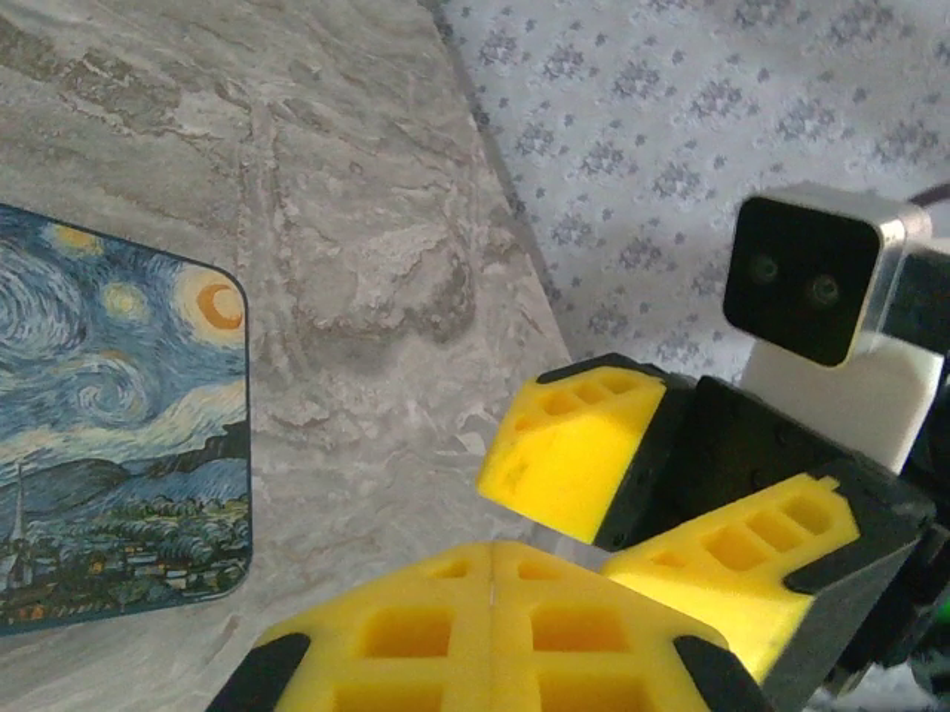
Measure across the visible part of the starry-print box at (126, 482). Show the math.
Physical span ≈ 12.7 cm
Edges: (126, 242), (126, 613)
Span in pixels = 613 - 242 = 371 px
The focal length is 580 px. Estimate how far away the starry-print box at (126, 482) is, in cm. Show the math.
Depth = focal length · physical span / span in pixels = 580 · 12.7 / 371 = 19.9 cm
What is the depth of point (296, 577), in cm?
30.9
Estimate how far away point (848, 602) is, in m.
0.117
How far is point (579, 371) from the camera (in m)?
0.182
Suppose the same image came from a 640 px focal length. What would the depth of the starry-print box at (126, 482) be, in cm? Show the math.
Depth = focal length · physical span / span in pixels = 640 · 12.7 / 371 = 21.9 cm
